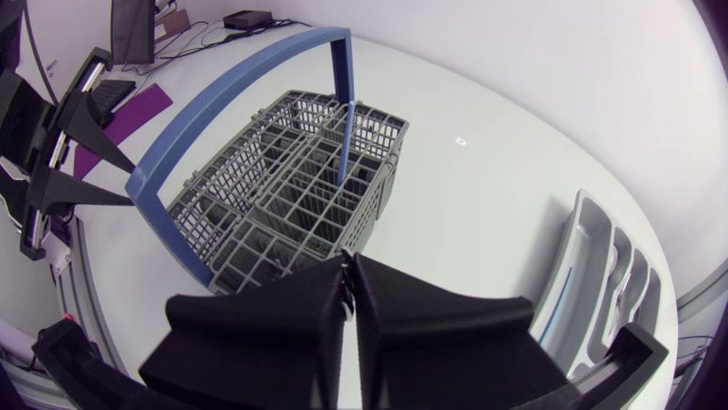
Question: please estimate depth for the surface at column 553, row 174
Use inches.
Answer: 14.9 in

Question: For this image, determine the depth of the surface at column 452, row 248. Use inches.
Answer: 11.6 in

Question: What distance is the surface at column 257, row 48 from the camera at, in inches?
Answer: 26.6 in

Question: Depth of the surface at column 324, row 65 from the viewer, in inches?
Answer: 22.8 in

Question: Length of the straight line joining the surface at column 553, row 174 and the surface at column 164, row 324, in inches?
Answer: 25.6 in

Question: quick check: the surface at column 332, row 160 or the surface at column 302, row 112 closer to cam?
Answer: the surface at column 332, row 160

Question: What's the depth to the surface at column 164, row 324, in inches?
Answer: 8.6 in

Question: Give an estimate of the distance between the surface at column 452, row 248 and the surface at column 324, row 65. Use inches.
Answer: 20.1 in

